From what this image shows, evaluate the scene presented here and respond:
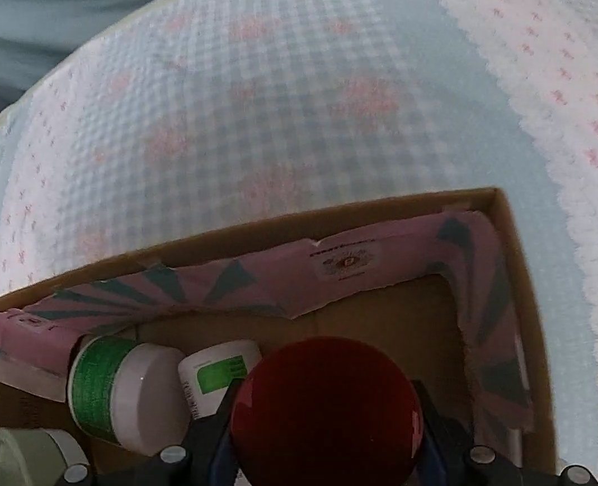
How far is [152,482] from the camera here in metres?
0.066

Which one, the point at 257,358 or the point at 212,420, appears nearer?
the point at 212,420

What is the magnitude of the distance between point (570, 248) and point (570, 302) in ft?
0.119

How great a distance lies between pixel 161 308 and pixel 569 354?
25.7 centimetres

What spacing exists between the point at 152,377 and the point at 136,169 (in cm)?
19.4

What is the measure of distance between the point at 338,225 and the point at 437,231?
42 mm

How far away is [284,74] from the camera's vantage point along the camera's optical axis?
0.268 meters

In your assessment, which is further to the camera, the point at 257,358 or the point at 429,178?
the point at 429,178

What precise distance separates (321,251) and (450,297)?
0.097 m

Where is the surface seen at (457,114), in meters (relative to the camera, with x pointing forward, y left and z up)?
(0.221, -0.112, 0.098)

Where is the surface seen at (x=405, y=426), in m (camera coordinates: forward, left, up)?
(0.093, -0.034, -0.057)

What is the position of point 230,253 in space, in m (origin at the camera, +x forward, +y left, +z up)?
(0.129, 0.026, -0.003)

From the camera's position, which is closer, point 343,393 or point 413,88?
point 343,393

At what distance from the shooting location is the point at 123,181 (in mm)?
280

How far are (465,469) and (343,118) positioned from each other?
22.9 centimetres

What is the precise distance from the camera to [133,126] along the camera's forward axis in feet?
0.981

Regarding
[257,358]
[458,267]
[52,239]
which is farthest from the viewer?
[52,239]

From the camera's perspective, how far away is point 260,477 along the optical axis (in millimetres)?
90

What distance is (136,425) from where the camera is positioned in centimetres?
14.5

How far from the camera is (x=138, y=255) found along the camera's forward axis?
131mm

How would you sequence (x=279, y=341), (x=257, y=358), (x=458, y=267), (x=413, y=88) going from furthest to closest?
(x=413, y=88), (x=279, y=341), (x=257, y=358), (x=458, y=267)

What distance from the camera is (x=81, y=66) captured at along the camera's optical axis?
15.22 inches

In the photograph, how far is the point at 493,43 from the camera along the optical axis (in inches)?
9.26
